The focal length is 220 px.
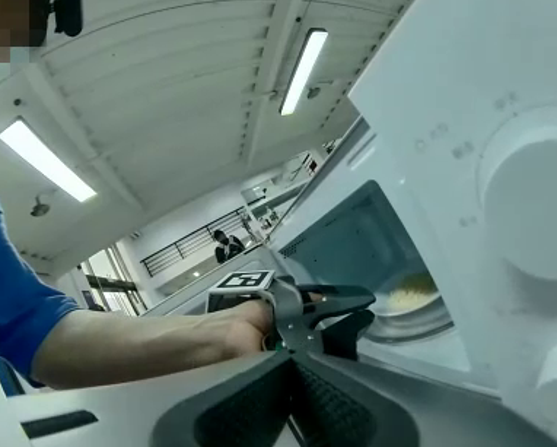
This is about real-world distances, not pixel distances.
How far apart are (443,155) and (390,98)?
0.027 metres

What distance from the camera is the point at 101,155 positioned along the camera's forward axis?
1.739 m

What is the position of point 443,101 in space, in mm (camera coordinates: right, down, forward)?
(50, -38, 53)

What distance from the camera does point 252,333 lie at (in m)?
0.176

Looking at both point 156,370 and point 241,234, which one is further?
point 241,234

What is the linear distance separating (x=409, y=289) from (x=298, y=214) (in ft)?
0.677

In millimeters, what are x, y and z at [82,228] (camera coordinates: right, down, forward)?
(-2792, 12, 2560)

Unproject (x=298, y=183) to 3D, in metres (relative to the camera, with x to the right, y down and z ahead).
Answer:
(0.320, -0.664, 3.595)

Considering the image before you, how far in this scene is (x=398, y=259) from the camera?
0.441 meters

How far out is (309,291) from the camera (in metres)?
0.231

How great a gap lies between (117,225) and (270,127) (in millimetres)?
2697

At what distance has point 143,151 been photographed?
7.471 ft

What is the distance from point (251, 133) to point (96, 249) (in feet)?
9.304

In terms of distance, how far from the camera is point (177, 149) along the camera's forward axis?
2.620m

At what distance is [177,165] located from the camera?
2905mm

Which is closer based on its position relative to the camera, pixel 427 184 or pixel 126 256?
pixel 427 184

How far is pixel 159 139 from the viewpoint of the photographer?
228.7 centimetres

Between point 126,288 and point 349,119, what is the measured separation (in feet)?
17.933

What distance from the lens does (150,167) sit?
101.96 inches

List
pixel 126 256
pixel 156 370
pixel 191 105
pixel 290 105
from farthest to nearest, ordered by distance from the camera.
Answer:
1. pixel 126 256
2. pixel 290 105
3. pixel 191 105
4. pixel 156 370

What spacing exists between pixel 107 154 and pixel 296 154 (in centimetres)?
282.4

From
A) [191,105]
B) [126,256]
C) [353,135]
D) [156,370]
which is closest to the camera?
[353,135]
